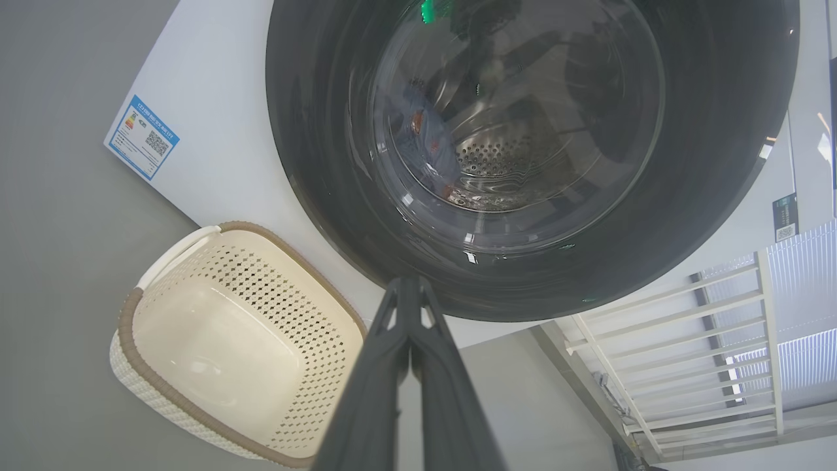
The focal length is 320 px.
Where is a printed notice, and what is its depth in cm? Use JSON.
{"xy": [144, 141], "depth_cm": 41.0}
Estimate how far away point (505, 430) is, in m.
0.940
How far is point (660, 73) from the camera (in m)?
0.270
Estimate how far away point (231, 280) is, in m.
0.472
